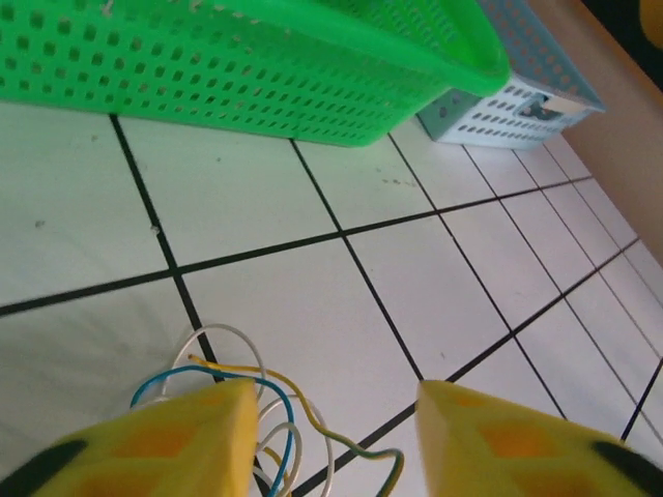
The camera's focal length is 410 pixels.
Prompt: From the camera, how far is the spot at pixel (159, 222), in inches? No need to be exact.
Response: 7 inches

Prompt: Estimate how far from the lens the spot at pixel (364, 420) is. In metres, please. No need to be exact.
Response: 0.18 metres

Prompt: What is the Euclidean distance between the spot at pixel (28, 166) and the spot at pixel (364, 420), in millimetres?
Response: 177 millimetres

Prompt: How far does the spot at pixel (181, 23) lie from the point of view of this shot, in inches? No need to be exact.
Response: 6 inches

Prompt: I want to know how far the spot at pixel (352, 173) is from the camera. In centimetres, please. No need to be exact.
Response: 27 centimetres

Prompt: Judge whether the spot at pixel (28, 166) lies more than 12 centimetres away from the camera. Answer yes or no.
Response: Yes

